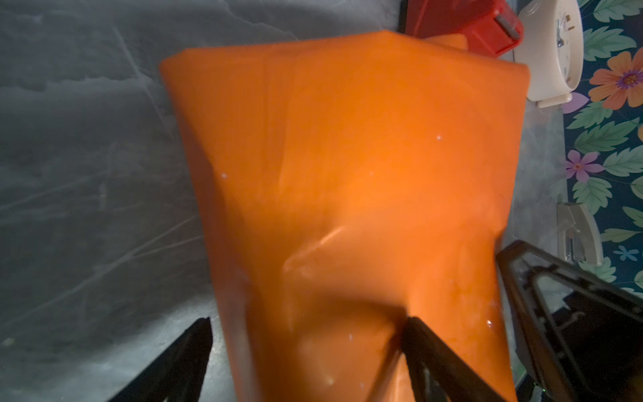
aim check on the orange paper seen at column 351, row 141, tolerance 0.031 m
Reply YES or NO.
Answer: NO
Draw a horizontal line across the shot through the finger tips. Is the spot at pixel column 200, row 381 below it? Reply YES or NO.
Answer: YES.
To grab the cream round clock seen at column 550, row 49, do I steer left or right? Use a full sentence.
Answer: From the hand's current position, the cream round clock seen at column 550, row 49 is to the right.
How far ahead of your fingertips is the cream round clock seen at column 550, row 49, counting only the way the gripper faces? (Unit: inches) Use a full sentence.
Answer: The along-axis distance from the fingertips to the cream round clock seen at column 550, row 49 works out to 10.3 in.
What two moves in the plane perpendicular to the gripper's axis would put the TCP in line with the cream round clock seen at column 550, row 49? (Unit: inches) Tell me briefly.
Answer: Move 11.8 in right and 4.9 in up.
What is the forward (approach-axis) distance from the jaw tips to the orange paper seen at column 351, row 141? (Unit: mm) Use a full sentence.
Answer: The gripper's remaining advance to be level with the orange paper seen at column 351, row 141 is 7 mm.
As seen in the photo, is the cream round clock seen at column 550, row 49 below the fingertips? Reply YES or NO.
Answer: NO.
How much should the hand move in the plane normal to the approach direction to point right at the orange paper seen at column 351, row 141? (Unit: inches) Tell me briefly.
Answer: Go 0.5 in right and 2.9 in up.
